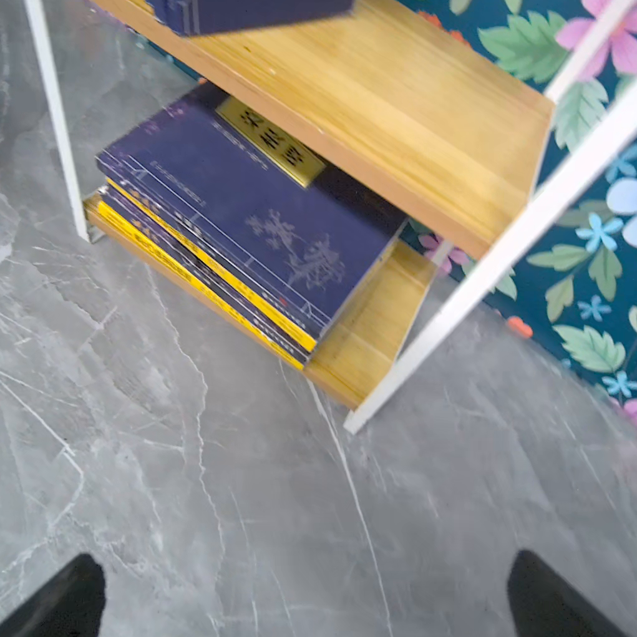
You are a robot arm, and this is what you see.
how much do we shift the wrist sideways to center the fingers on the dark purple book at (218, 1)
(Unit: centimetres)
left: 3.8
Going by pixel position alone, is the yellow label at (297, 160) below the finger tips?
No.
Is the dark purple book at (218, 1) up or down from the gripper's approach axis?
up
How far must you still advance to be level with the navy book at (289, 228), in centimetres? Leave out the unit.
25.4
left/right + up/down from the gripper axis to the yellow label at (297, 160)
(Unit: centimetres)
right: 0.1 and up: 5.1
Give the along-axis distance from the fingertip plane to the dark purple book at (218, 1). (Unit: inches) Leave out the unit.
7.6
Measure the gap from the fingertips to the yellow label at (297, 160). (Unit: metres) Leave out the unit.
0.308
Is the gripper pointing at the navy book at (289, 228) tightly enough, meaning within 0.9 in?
Yes.
